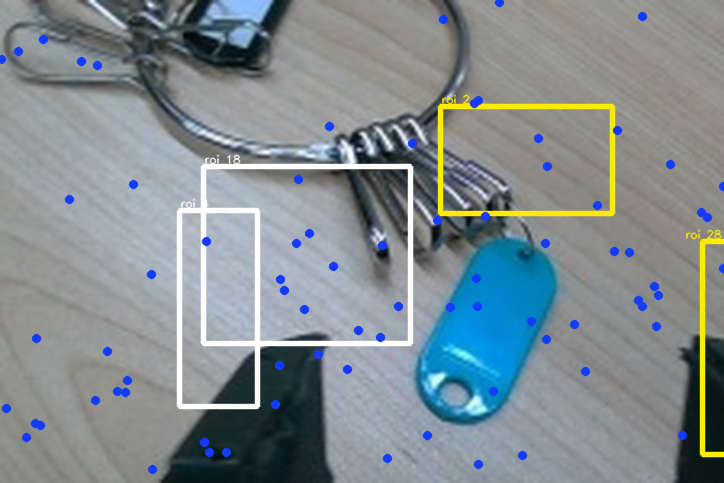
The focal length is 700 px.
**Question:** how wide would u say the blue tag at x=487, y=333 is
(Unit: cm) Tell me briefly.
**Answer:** To grasp the blue tag at x=487, y=333, the gripper must open about 2.1cm.

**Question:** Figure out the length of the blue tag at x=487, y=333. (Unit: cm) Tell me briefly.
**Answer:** At its longest, the blue tag at x=487, y=333 measures roughly 4.6cm.

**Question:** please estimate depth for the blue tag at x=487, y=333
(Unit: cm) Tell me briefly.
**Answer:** The depth of the blue tag at x=487, y=333 is 15.9cm.

